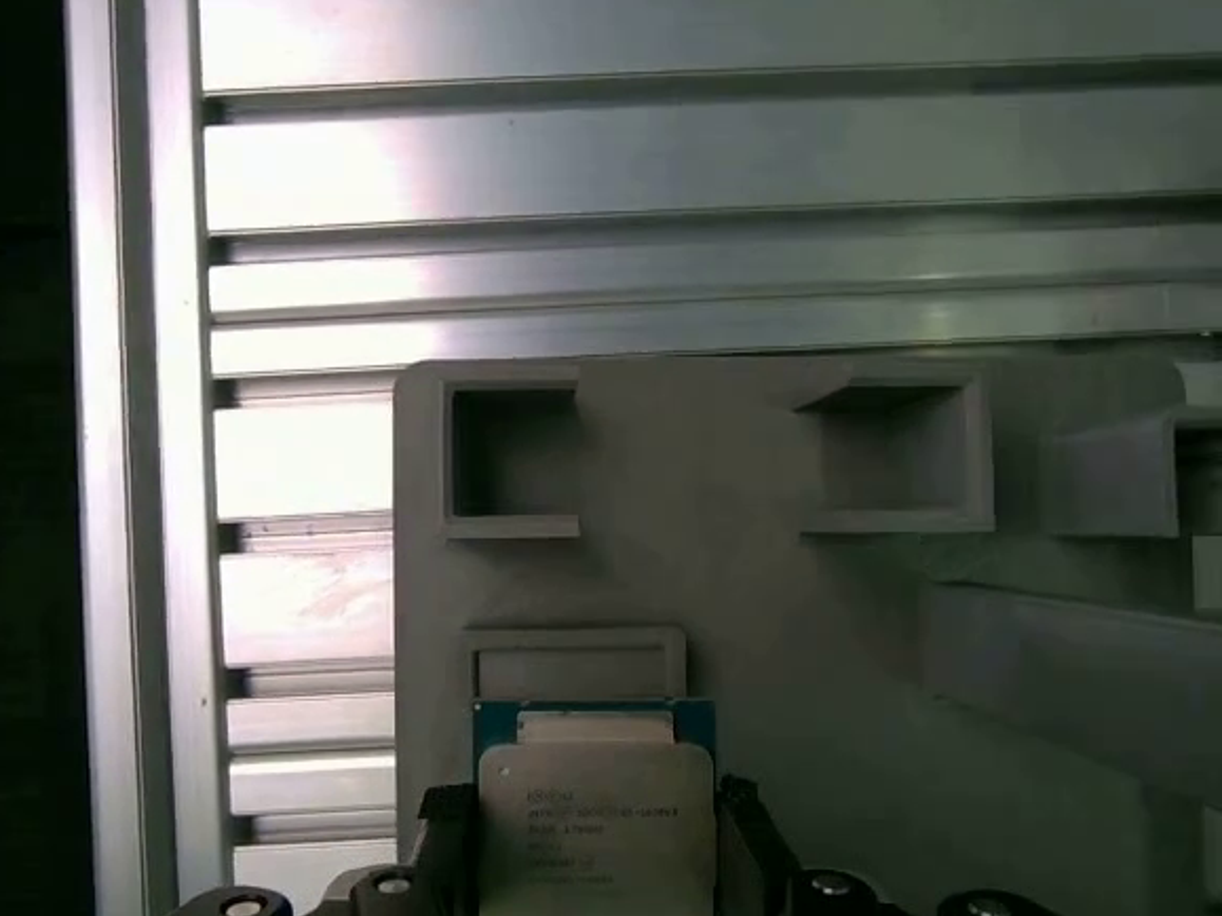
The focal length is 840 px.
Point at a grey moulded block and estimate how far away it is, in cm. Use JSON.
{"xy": [906, 427], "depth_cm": 21.8}
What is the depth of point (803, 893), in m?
0.108
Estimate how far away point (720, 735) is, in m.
0.223
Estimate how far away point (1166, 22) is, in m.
0.238
